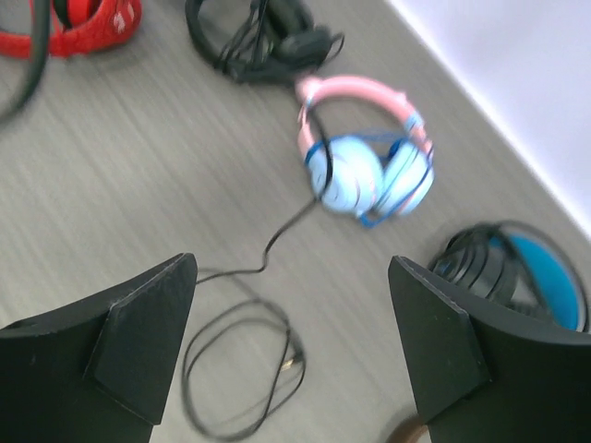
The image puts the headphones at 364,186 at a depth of 39.3 cm.
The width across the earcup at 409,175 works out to 5.3 cm.
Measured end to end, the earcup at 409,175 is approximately 7.8 cm.
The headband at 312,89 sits 46.6 cm from the camera.
